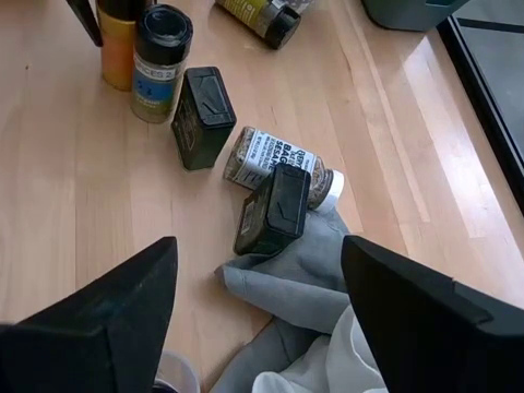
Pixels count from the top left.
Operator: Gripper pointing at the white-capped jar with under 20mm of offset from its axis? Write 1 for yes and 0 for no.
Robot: 0
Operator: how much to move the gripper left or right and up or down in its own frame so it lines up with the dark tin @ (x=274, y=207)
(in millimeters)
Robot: 27mm right, 44mm down
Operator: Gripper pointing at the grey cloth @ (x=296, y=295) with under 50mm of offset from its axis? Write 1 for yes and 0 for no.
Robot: 0
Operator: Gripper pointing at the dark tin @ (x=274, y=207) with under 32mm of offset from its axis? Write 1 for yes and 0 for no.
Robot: 0
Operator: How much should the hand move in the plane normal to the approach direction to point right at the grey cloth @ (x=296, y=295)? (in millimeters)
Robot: 42mm right, 98mm down
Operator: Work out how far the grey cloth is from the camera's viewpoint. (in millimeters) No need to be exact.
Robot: about 252mm
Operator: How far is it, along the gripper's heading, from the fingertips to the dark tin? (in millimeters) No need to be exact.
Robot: about 147mm
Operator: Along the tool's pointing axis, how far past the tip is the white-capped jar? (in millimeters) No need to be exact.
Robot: about 220mm
